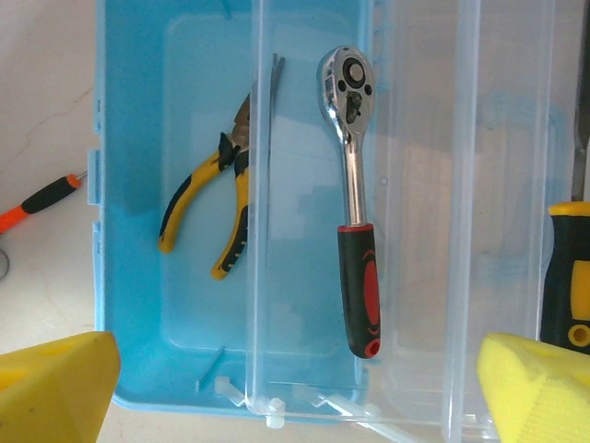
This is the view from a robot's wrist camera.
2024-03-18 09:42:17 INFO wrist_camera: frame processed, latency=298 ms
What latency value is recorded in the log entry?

298 ms

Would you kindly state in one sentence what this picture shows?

The picture shows a ratchet wrench and a pair of pliers in a blue and translucent plastic container, with other hand tools nearby and yellow gripper fingers in the foreground.

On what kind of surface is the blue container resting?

It rests on a pale, smooth surface with faint veining.

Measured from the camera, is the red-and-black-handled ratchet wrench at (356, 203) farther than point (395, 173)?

no

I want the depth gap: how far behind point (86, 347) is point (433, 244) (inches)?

6.9

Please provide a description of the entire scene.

A blue plastic box with a translucent tray over part of it holds several hand tools, including pliers with yellow and black handles and a ratchet wrench with a black and red handle. An orange and black tool lies on the pale surface to the left, and another tool with a black and yellow handle is partly visible at the right edge. Two yellow gripper fingers appear at the lower corners.

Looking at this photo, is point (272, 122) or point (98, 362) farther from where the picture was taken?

point (272, 122)

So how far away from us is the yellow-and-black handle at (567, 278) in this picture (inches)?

5.5

